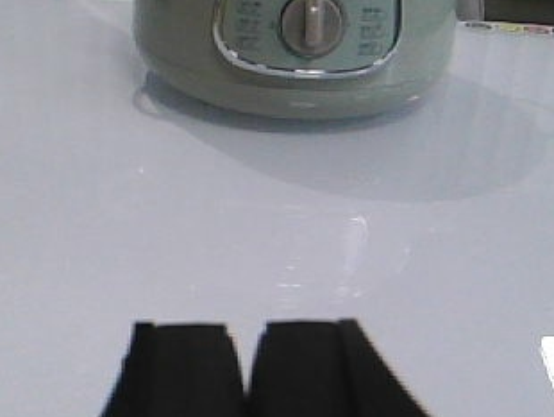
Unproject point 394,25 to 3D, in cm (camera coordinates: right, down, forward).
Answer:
(7.6, -11.9, 57.0)

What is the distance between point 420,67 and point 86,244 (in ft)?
0.890

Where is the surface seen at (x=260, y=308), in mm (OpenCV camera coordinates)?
(-8, 48, 431)

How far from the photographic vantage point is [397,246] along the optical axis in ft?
1.621

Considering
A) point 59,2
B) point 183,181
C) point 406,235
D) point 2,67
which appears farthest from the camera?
point 59,2

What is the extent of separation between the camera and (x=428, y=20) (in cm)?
59.7

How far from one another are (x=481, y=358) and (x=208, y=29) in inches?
11.01

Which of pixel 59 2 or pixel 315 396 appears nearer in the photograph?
pixel 315 396

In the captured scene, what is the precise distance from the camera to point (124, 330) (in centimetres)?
40.9

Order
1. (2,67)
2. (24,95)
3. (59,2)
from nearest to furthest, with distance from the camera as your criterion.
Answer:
(24,95) → (2,67) → (59,2)

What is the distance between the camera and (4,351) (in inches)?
15.35

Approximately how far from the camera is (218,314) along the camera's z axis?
425mm

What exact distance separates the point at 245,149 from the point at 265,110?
31 millimetres

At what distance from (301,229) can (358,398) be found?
15.77 inches

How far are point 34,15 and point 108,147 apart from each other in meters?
0.283

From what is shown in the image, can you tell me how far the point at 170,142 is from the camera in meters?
0.585

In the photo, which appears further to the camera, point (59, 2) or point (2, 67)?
point (59, 2)

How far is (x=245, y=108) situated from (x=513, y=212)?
0.185m

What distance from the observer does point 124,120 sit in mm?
607

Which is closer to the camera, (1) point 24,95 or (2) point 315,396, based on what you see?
(2) point 315,396

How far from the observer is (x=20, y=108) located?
61.0 cm

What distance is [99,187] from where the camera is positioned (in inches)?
20.62

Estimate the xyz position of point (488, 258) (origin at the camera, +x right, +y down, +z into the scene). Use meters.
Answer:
(0.116, 0.027, 0.492)
